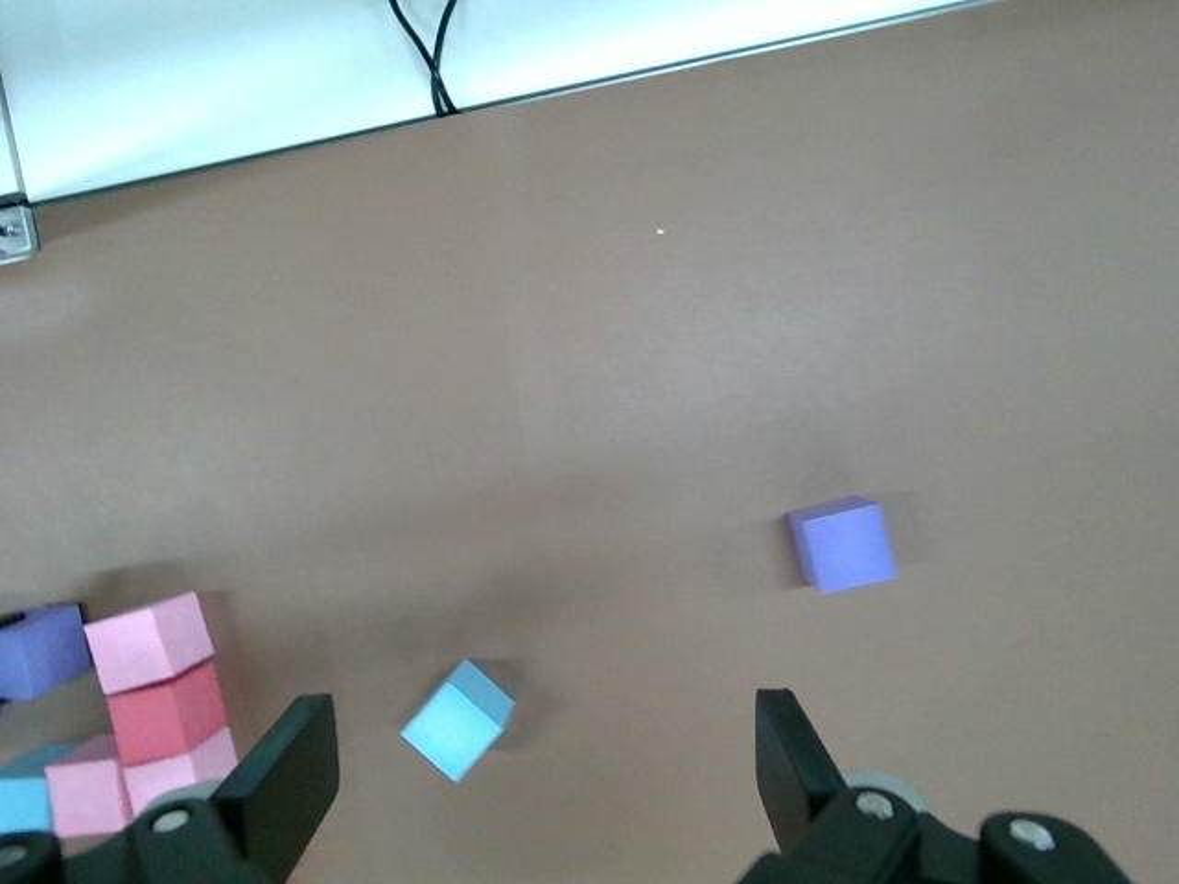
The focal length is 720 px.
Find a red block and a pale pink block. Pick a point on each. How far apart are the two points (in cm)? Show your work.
Red block: at (166, 719), depth ≈ 59.3 cm
Pale pink block: at (214, 759), depth ≈ 62.2 cm
Difference in the image plane ≈ 5.3 cm
Depth difference = 62.2 - 59.3 = 2.9 cm
Distance = sqrt(difference in the image plane^2 + depth difference^2) = sqrt(5.3^2 + 2.9^2) = 6.0 cm
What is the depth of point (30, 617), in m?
0.629
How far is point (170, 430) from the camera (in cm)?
64.3
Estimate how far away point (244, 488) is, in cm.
64.1
